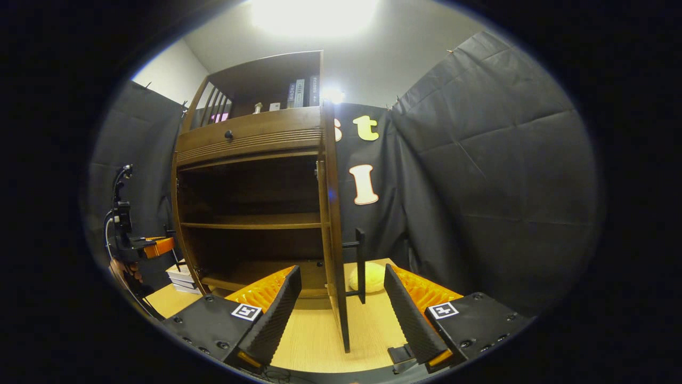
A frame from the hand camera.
Let me know whether the surface at (370, 223) is farther from the camera than 26cm. True or false? True.
I'd like the distance from the camera to the surface at (305, 85). Give it in cm. Estimated at 24.2cm.
How far into the scene is the surface at (368, 118), counting from the camera? Give it in cm. Estimated at 57.1cm.
Along the viewing direction, how far away is the surface at (429, 303)? Give it in cm. Looks like 6.9cm.
